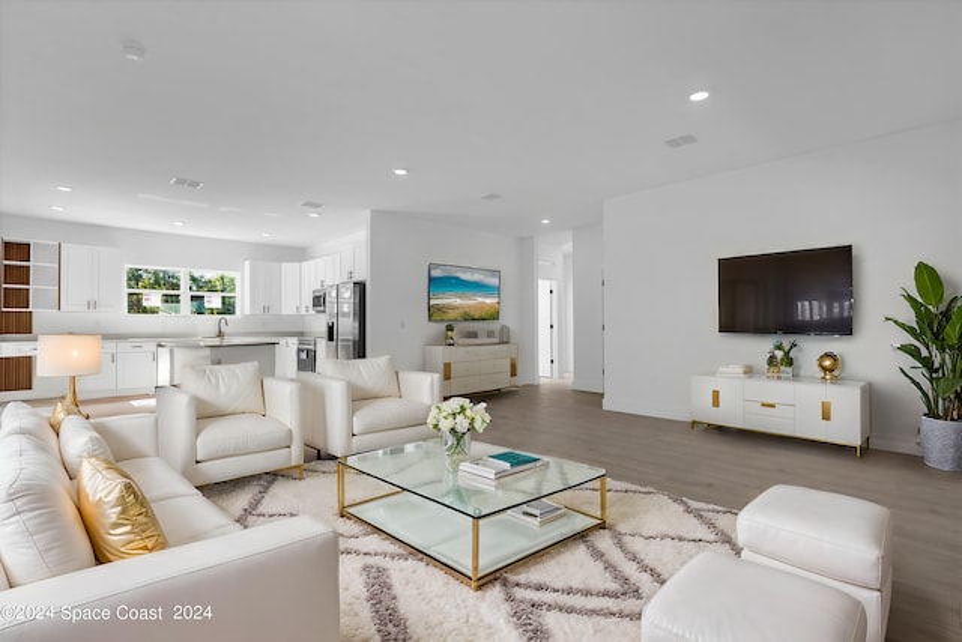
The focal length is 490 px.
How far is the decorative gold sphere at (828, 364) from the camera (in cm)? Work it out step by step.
Opposite edges: (828, 351), (828, 380)
Real span ~ 26.1 cm
Span in pixels = 380 - 351 = 29 px
Depth = focal length * real span / span in pixels = 490 * 26.1 / 29 = 441.0 cm
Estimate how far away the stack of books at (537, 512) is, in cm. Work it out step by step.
Opposite edges: (508, 512), (566, 510)
Real span ~ 30.7 cm
Span in pixels = sqrt((566 - 508)**2 + (512 - 510)**2) = 58 px
Depth = focal length * real span / span in pixels = 490 * 30.7 / 58 = 259.4 cm
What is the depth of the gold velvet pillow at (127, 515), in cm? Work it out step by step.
Opposite edges: (93, 455), (133, 557)
Real span ~ 28.4 cm
Span in pixels = sqrt((133 - 93)**2 + (557 - 455)**2) = 110 px
Depth = focal length * real span / span in pixels = 490 * 28.4 / 110 = 126.5 cm
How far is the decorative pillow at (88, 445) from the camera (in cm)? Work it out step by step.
Opposite edges: (61, 422), (114, 460)
Real span ~ 25.0 cm
Span in pixels = sqrt((114 - 61)**2 + (460 - 422)**2) = 65 px
Depth = focal length * real span / span in pixels = 490 * 25.0 / 65 = 188.5 cm
